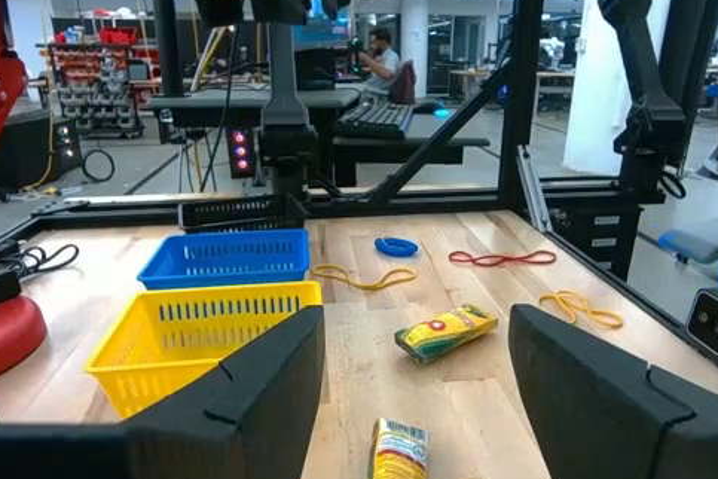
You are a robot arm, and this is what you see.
my fingertips and the yellow packet near (400,441): how far apart (mm)? Tell me briefly. Answer: 204 mm from the fingertips.
